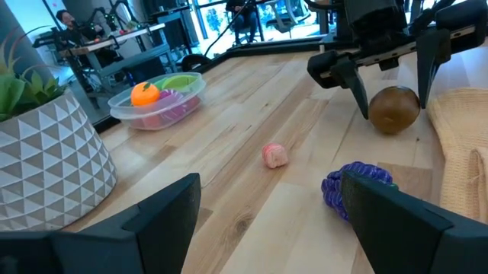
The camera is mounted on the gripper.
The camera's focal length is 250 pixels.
Q: What is the remaining forward travel for the fingers to reach the orange toy fruit @ x=145, y=95, in cm? Return JSON.
A: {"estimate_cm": 34}
Q: Which way must you shift to be aligned with the orange toy fruit @ x=145, y=95: left or right? Return JSON.
A: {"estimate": "left"}
